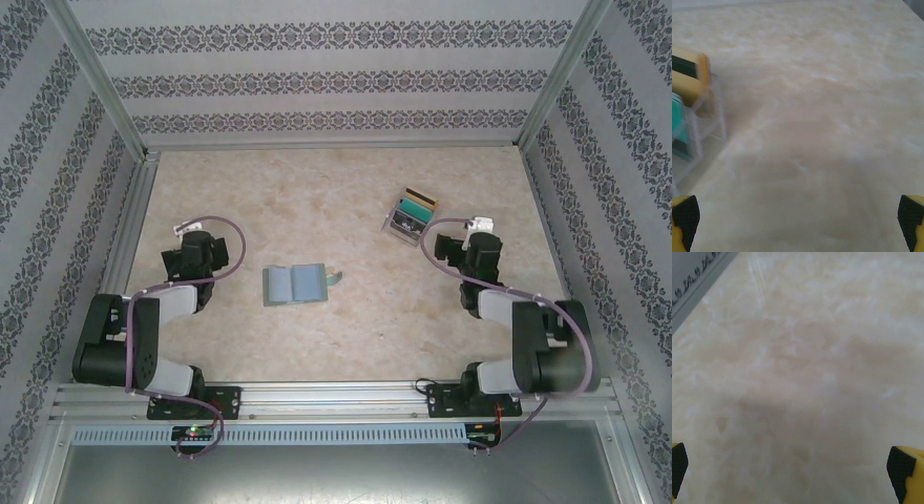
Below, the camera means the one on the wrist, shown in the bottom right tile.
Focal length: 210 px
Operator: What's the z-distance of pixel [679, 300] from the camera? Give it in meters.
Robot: Estimated at 0.318 meters.
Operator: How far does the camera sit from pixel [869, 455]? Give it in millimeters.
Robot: The camera is 144 millimeters from pixel [869, 455].
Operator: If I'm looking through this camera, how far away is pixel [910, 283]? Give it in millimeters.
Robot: Somewhere near 231 millimeters.
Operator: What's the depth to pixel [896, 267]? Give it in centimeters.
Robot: Depth: 24.8 centimeters.
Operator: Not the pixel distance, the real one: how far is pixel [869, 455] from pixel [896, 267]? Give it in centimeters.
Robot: It's about 22.0 centimeters.
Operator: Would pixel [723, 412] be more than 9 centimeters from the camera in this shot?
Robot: Yes
